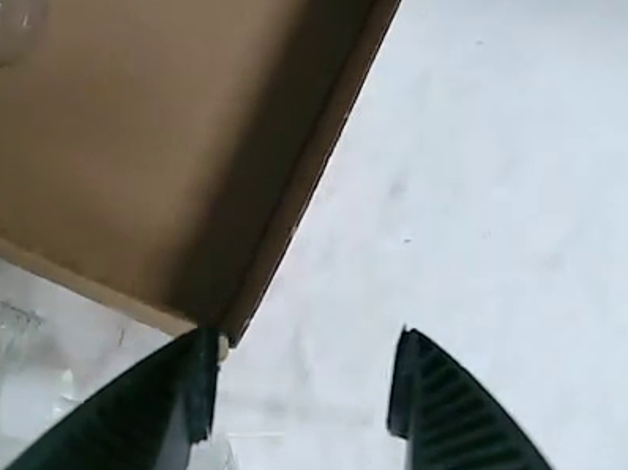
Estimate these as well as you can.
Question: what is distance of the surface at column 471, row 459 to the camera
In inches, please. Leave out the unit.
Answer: 4.0

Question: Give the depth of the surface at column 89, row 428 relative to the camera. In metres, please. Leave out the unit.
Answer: 0.103

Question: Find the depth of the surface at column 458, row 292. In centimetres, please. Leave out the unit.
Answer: 24.5

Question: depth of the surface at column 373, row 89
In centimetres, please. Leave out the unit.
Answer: 24.8

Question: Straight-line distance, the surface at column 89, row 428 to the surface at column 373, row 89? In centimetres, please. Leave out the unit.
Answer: 17.4

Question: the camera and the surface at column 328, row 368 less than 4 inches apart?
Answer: No.

